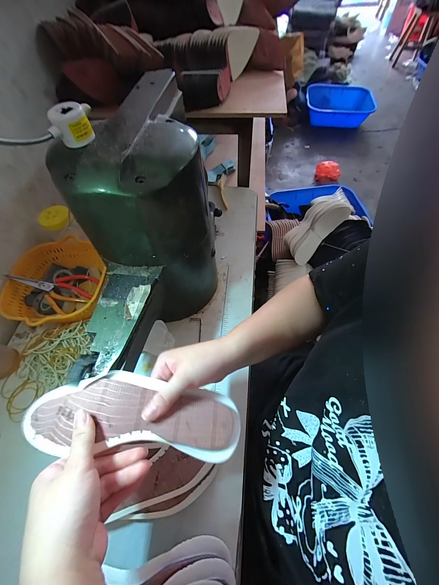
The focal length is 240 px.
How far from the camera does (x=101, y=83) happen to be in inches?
22.82

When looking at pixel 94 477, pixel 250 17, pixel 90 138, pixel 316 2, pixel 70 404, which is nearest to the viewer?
pixel 94 477

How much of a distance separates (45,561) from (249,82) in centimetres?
95.3

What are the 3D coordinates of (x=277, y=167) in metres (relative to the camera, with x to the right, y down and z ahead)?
(0.458, -0.987, 1.891)

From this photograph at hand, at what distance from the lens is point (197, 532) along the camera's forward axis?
1.106ft

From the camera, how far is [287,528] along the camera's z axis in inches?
11.56

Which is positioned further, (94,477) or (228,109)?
(228,109)

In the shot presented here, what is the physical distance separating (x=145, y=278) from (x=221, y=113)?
1.680ft

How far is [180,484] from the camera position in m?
0.343

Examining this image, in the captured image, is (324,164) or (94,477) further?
(324,164)

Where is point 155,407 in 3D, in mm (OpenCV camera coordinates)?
(-72, 131, 263)

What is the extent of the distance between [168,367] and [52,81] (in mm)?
749

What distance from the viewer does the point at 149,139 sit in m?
0.297

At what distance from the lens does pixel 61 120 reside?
27.1 centimetres

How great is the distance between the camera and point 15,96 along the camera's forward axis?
497 millimetres

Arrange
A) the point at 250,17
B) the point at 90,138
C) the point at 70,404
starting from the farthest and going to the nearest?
the point at 250,17
the point at 90,138
the point at 70,404

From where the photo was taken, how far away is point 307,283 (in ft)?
1.244

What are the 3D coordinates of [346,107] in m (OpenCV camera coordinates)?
(0.992, -1.446, 1.879)

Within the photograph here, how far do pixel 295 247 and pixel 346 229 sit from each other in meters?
0.197

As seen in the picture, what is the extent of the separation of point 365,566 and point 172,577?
26.3cm

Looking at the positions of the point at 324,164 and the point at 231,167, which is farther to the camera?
the point at 324,164

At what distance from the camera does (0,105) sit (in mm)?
475

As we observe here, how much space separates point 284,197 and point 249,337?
1457mm
